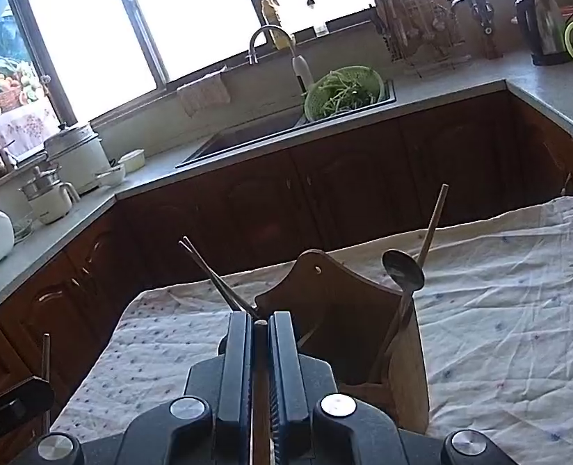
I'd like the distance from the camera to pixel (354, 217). 1.394 metres.
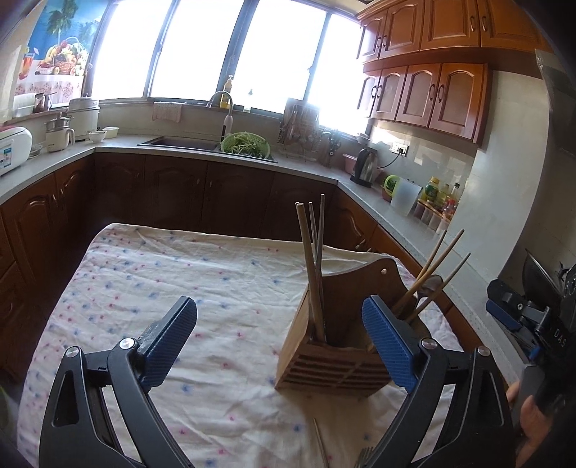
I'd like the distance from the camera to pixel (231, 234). 1.283 metres.
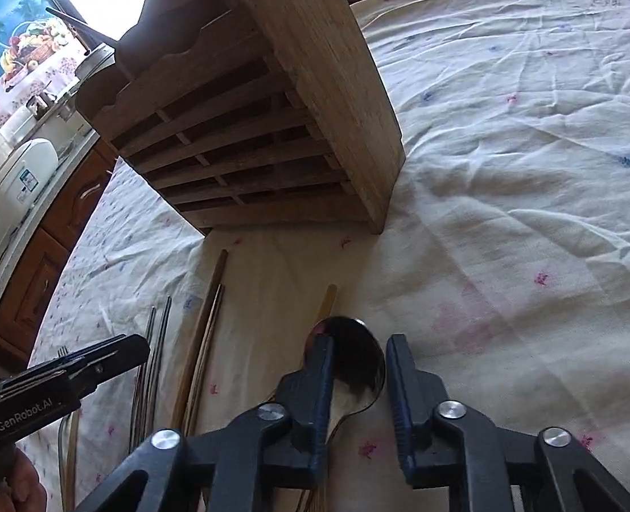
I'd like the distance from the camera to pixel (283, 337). 0.156 metres.
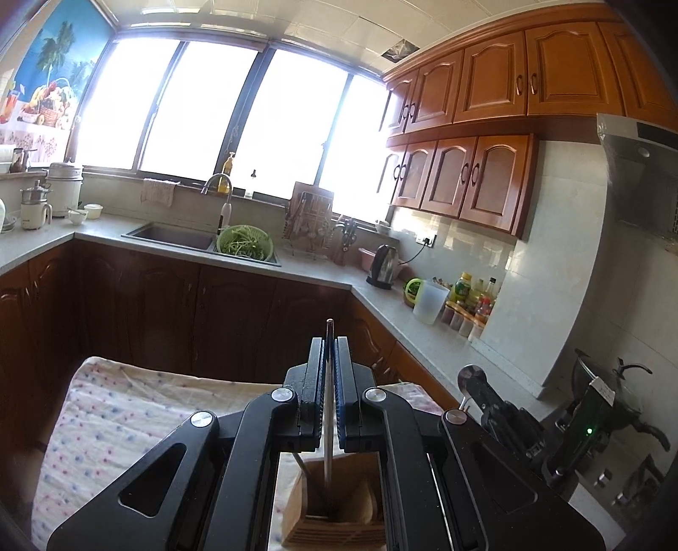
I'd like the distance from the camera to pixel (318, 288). 1.230 metres.
